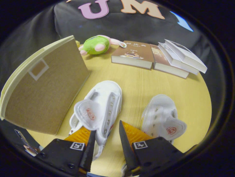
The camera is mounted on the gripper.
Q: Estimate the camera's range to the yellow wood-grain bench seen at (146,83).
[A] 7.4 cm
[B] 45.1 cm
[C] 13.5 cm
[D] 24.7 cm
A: D
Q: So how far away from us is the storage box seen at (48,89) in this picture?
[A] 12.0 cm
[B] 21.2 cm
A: A
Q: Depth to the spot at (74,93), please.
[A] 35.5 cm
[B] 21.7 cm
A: B
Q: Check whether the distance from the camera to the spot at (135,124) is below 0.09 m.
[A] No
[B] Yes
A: A
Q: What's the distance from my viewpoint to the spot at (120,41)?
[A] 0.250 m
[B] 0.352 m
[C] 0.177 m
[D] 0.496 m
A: B
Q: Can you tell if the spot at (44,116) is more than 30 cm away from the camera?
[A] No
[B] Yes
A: A
